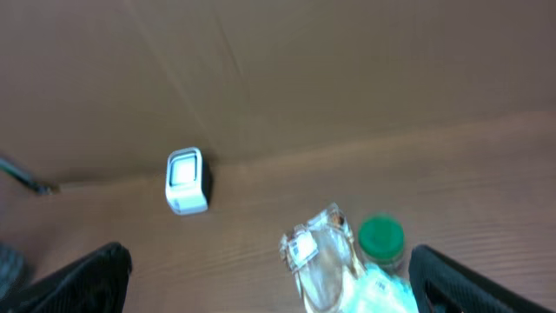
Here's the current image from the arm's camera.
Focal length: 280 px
* **sideways move to the white barcode label at (304, 249):** Right by 4.8 centimeters
* **camera range to the white barcode label at (304, 249):** 49.1 centimeters
